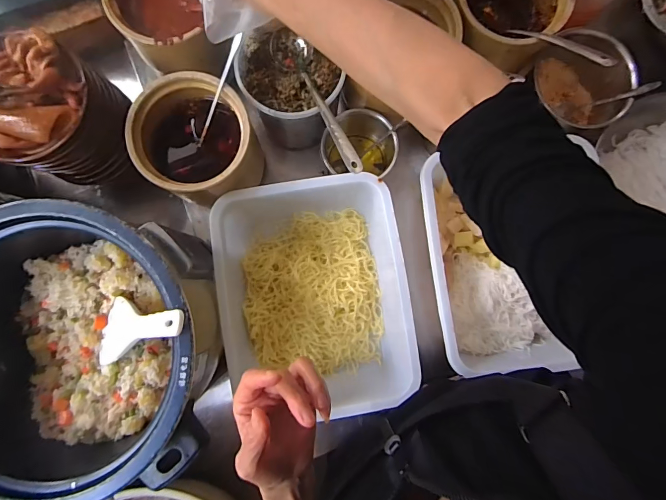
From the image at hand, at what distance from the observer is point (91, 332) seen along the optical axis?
0.535 metres

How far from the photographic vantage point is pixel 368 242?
0.653 meters

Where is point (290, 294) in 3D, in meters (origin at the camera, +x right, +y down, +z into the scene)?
(-0.069, 0.073, 0.624)

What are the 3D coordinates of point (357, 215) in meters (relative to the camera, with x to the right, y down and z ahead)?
(0.042, -0.058, 0.653)

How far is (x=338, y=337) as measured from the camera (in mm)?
623

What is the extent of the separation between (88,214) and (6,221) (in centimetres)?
10.2

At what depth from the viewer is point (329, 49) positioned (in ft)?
1.032

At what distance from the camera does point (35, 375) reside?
1.817 feet

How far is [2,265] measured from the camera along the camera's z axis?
51.5 centimetres

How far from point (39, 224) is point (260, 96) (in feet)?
1.064

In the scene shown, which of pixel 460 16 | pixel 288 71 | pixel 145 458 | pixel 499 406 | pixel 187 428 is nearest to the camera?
pixel 499 406

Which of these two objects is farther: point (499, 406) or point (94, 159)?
point (94, 159)

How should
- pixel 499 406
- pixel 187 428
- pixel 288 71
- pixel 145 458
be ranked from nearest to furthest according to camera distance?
pixel 499 406, pixel 145 458, pixel 187 428, pixel 288 71

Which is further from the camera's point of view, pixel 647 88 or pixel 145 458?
pixel 647 88

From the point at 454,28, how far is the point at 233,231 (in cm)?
43.4

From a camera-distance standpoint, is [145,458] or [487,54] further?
[487,54]

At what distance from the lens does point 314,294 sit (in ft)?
2.008

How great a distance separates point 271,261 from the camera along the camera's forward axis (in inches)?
24.89

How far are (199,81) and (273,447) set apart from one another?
0.453 meters

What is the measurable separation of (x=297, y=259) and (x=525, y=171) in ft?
1.493

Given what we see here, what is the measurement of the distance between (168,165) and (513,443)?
555 millimetres

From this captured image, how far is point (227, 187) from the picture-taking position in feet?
1.895

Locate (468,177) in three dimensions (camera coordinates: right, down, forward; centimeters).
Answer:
(9.4, -5.0, 26.4)
